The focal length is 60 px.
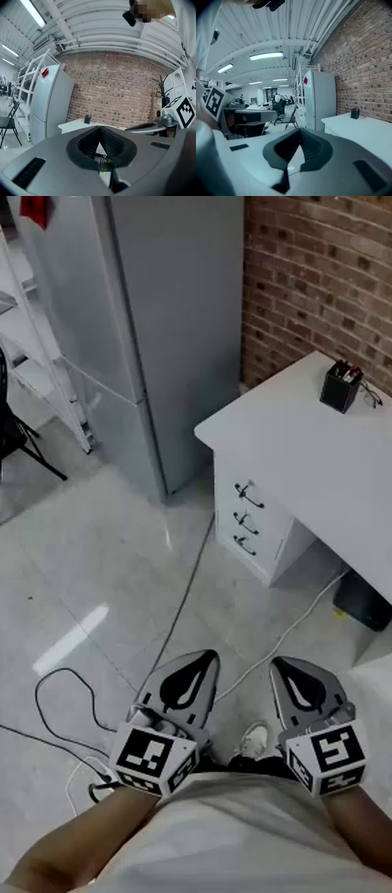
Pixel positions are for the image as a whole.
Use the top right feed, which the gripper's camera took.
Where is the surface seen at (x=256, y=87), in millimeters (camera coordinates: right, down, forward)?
(-2971, -828, 4212)

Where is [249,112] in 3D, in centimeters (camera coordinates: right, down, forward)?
(-9.9, 3.0, 11.1)

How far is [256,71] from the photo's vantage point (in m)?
3.170

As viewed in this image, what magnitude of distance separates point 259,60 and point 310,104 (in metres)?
3.014

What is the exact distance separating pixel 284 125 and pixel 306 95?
1.522 m

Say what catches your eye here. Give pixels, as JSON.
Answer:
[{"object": "desk", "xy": [373, 132]}]

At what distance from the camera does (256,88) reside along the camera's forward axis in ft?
13.823

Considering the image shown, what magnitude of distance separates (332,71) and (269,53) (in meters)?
1.962

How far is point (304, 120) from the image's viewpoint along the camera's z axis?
152.7cm

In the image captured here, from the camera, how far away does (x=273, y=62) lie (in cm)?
262.0

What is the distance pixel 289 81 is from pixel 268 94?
5.968 feet

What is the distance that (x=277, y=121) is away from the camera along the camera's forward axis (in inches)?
94.61

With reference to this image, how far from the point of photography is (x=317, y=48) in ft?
4.960

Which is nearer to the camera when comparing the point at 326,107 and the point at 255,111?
the point at 255,111

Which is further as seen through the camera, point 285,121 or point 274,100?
point 274,100

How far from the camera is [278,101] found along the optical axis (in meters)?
2.536

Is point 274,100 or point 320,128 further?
point 274,100

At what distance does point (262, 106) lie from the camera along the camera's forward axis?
2.130m
